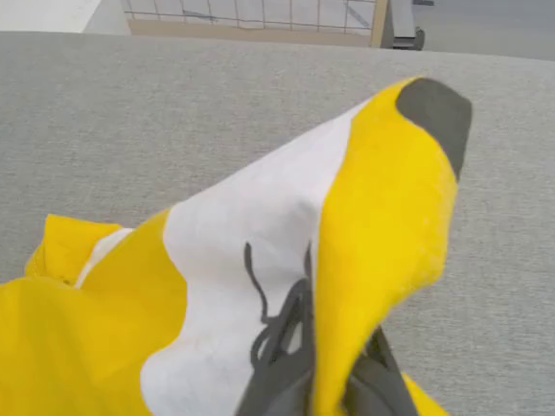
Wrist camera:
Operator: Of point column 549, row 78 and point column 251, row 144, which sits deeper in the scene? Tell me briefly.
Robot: Point column 549, row 78.
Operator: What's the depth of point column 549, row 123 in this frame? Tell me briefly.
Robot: 33 cm from the camera.
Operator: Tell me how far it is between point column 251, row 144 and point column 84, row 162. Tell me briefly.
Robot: Estimated: 10 cm.
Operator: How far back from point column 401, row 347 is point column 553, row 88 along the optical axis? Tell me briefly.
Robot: Looks like 13 cm.
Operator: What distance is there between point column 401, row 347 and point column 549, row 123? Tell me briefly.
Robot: Estimated: 21 cm.
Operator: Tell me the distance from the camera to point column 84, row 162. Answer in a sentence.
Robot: Point column 84, row 162 sits about 31 cm away.
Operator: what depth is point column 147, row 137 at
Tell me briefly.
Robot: Around 32 cm.
